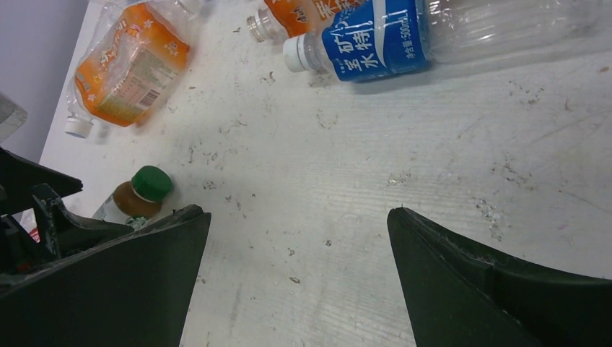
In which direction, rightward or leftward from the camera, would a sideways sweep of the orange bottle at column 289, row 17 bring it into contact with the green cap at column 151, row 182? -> leftward
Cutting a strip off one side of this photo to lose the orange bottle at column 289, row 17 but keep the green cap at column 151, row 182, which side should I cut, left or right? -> right
